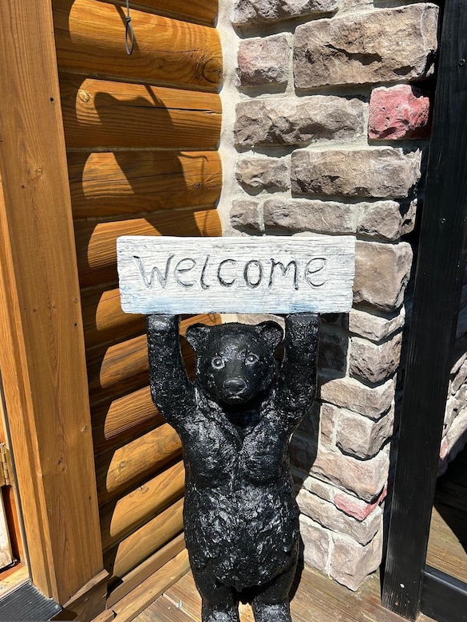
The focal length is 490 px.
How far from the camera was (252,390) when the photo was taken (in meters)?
1.34

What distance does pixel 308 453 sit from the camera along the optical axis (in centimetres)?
193

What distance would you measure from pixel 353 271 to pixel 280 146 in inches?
26.1

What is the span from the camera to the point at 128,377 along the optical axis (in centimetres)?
176

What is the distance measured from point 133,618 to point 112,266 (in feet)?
4.28

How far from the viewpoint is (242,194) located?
1949mm

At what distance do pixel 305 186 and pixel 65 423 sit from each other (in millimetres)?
1116

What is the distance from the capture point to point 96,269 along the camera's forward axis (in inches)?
62.3

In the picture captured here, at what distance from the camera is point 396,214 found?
153 centimetres

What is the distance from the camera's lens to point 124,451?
1.81 m

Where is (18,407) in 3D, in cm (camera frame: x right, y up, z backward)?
(-63, -28, -142)

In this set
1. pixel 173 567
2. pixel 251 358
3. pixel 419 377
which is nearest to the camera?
pixel 251 358

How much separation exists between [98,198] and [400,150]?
94 cm

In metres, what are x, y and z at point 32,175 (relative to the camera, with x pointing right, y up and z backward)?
(-0.53, 0.36, -1.29)

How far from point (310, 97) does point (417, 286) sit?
71 centimetres

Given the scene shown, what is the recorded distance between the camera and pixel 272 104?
1726mm

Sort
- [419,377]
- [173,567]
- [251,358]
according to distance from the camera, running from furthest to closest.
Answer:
[173,567], [419,377], [251,358]

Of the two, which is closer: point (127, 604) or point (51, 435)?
point (51, 435)

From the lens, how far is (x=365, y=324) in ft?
5.43

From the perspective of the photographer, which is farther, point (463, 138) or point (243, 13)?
point (243, 13)

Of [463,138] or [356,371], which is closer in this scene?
[463,138]

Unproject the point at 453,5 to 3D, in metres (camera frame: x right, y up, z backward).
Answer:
(0.59, 0.83, -1.34)

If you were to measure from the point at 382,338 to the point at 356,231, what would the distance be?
0.37 meters
